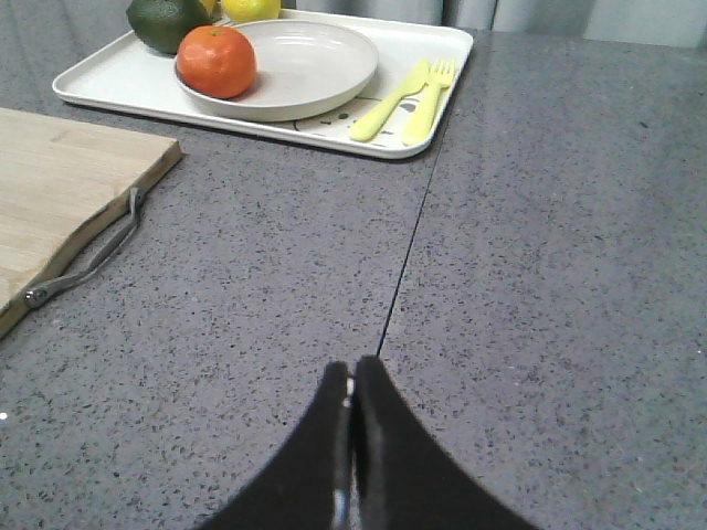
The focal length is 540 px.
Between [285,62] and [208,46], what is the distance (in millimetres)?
121

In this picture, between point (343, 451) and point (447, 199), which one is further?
point (447, 199)

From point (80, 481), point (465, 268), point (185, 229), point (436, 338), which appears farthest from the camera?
point (185, 229)

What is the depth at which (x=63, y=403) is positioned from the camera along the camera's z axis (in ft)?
0.953

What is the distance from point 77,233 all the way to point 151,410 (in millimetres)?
148

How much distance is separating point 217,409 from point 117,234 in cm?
16.0

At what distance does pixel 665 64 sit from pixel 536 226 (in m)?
0.334

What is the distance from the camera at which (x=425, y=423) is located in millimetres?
277

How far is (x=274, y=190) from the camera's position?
423 millimetres

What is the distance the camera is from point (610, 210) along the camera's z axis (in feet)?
1.318

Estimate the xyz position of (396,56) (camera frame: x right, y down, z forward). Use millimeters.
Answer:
(50, -213, 597)

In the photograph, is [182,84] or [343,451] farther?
[182,84]

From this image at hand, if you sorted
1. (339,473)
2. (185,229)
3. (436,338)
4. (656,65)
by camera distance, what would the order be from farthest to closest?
1. (656,65)
2. (185,229)
3. (436,338)
4. (339,473)

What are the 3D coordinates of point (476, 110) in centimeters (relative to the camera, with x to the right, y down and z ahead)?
(11.9, -13.3, 51.3)

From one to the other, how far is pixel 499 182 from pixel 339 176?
0.126 metres

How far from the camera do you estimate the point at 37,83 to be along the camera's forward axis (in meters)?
0.559

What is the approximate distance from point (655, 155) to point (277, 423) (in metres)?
0.380

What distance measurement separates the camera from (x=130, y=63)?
0.587 metres

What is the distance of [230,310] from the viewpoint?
335 millimetres

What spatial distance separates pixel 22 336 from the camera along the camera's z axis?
0.322 m

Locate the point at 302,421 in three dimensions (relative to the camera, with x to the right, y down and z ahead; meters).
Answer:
(-0.008, 0.027, 0.088)

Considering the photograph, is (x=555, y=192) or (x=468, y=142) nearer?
(x=555, y=192)

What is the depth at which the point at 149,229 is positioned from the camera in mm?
391
